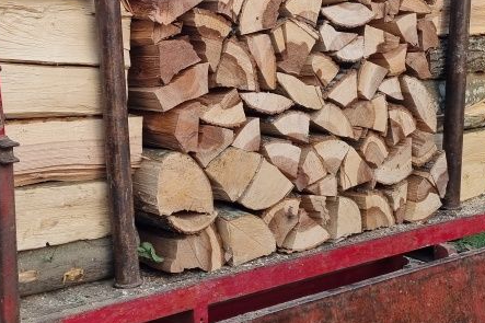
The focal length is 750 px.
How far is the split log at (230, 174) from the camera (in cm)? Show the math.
Endpoints: (205, 167), (259, 167)
Physical size ≈ 17.1 cm
Size in pixels = 259 − 205 = 54 px
Distance from the camera = focal length × physical size ÷ size in pixels = 750 × 17.1 ÷ 54 = 237.5 cm
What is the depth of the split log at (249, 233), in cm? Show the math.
Endpoints: (219, 237), (274, 237)
Physical size ≈ 17.5 cm
Size in pixels = 274 − 219 = 55 px
Distance from the camera = focal length × physical size ÷ size in pixels = 750 × 17.5 ÷ 55 = 238.6 cm
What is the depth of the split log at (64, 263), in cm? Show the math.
Endpoints: (18, 275), (111, 259)
Physical size ≈ 27.2 cm
Size in pixels = √((111 − 18)² + (275 − 259)²) = 94 px
Distance from the camera = focal length × physical size ÷ size in pixels = 750 × 27.2 ÷ 94 = 217.0 cm
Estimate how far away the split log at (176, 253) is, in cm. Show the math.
Endpoints: (141, 255), (223, 251)
Physical size ≈ 25.2 cm
Size in pixels = √((223 − 141)² + (255 − 251)²) = 82 px
Distance from the camera = focal length × physical size ÷ size in pixels = 750 × 25.2 ÷ 82 = 230.5 cm
